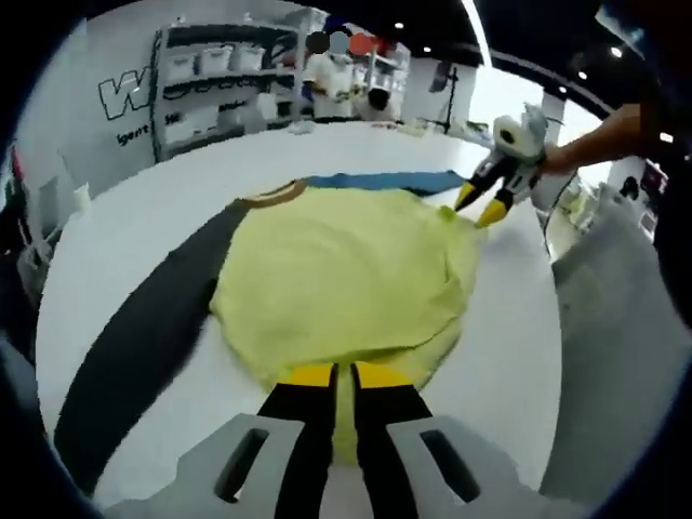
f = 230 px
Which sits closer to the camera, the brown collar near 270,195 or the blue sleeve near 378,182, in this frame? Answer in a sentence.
Comparing the brown collar near 270,195 with the blue sleeve near 378,182, the nearer to the camera is the brown collar.
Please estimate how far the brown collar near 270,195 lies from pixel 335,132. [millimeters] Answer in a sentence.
The distance from the brown collar near 270,195 to pixel 335,132 is 789 mm.
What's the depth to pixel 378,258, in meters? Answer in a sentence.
Looking through the camera, pixel 378,258 is about 0.244 m away.
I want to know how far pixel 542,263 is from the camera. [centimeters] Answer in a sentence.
Pixel 542,263 is at a depth of 27.6 cm.
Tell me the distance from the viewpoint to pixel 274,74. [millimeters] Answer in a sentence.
Pixel 274,74 sits 1639 mm from the camera.
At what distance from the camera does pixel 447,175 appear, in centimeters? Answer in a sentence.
In camera coordinates, pixel 447,175 has a depth of 55.1 cm.
